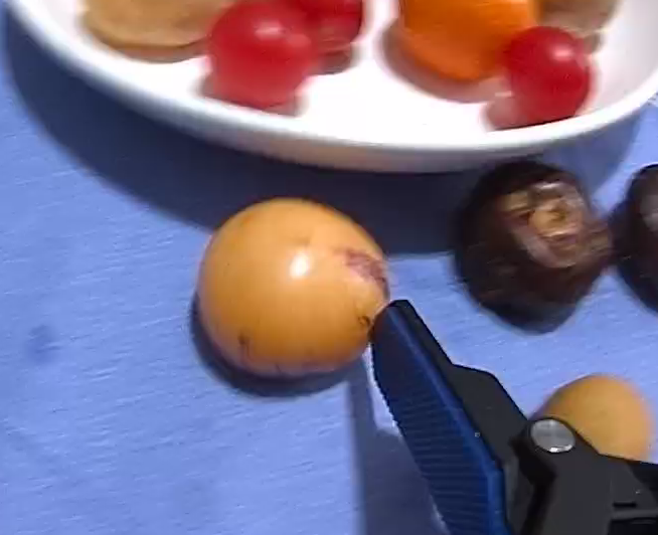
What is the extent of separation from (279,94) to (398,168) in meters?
0.039

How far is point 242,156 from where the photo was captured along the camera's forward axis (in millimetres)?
172

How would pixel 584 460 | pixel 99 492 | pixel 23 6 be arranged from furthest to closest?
pixel 23 6 > pixel 99 492 > pixel 584 460

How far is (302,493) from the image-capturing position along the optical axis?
0.417ft

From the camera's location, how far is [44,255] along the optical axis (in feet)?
0.484

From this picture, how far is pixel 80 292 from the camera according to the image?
143 mm

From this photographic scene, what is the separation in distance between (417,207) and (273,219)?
5.6 centimetres

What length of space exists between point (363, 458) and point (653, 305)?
95 mm

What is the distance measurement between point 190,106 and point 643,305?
0.444 feet

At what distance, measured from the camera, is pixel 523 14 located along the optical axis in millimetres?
168

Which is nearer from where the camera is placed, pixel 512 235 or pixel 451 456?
pixel 451 456

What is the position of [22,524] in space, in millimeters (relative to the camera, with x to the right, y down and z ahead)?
(-60, 58, 113)

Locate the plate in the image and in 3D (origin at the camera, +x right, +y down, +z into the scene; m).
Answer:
(333, 132), at (0.001, -0.028, 0.129)

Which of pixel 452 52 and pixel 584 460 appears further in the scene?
pixel 452 52

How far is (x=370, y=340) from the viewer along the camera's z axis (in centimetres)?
13.0

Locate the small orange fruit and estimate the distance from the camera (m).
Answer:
[598, 411], 0.120 m

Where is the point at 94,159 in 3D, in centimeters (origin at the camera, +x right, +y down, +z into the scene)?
(-6.6, -3.0, 16.5)

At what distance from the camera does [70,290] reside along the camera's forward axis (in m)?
0.143

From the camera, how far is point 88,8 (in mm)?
165
